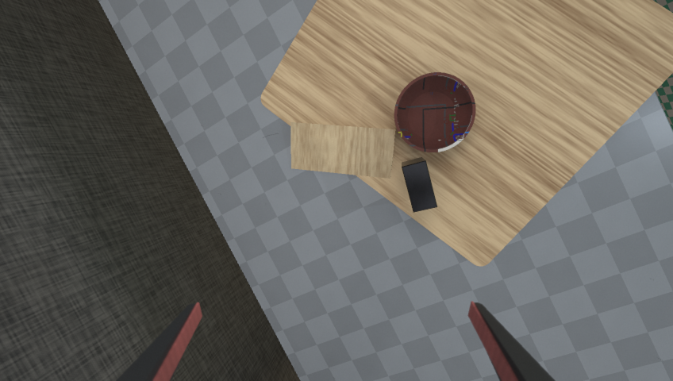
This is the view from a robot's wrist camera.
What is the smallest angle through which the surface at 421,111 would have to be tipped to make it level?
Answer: 0 degrees
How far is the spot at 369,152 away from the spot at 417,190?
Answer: 9.1 cm
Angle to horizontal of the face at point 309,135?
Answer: 10 degrees
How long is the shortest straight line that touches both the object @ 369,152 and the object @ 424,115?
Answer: 0.6 cm
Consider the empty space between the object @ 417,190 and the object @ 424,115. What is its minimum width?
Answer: 0.7 cm
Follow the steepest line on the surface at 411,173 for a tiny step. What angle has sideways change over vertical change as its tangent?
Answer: 90 degrees
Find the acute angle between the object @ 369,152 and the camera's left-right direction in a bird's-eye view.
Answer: 4 degrees
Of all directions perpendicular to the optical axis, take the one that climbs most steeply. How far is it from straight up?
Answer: 75 degrees
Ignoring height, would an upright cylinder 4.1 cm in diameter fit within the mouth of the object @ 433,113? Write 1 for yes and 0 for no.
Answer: 1
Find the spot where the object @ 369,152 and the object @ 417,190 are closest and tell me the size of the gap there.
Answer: 1.1 cm
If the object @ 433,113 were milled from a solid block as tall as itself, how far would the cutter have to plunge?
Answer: 2.8 cm
